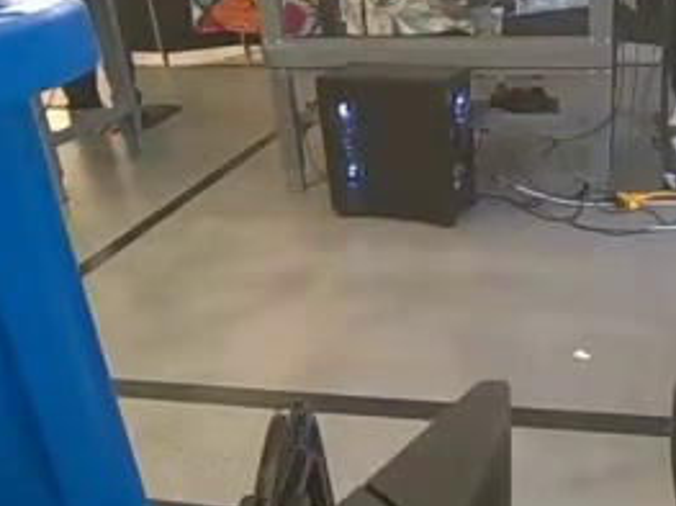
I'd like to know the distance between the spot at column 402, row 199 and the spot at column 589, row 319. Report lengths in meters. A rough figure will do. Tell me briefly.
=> About 1.0 meters, straight-line.
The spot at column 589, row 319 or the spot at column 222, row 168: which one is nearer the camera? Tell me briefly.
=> Closer: the spot at column 589, row 319
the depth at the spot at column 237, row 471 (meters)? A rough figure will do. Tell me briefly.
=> 1.8 meters or so.
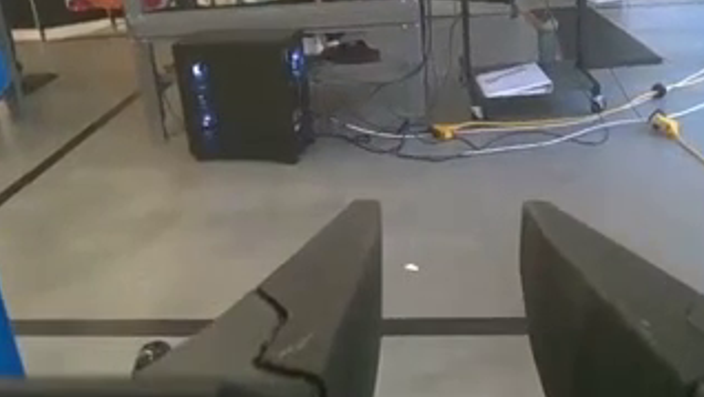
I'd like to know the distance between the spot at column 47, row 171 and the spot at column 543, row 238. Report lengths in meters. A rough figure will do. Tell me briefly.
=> About 3.3 meters, straight-line.
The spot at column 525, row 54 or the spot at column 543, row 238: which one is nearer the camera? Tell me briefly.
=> Closer: the spot at column 543, row 238
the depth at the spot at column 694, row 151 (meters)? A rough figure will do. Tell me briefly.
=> 2.6 meters or so.
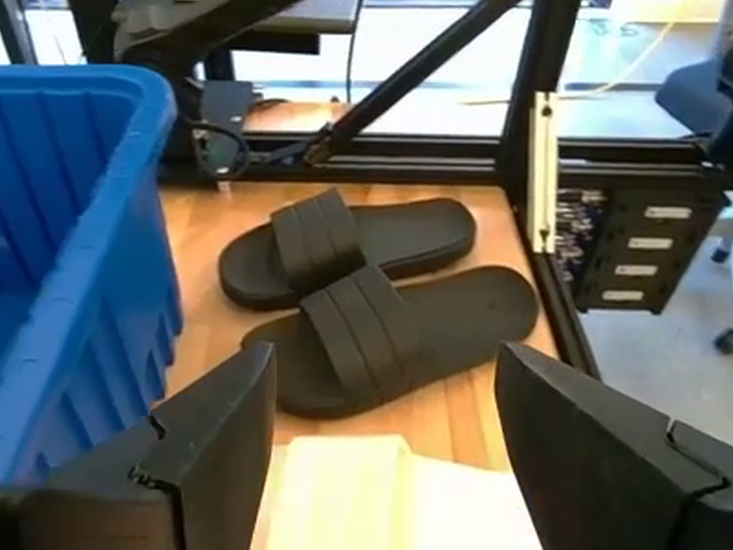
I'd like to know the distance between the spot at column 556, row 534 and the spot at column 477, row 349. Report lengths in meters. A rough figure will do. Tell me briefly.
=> About 0.4 meters, straight-line.
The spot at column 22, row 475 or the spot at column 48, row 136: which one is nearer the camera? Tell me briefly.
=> Closer: the spot at column 22, row 475
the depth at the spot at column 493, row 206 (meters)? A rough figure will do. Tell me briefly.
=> 0.6 meters or so.
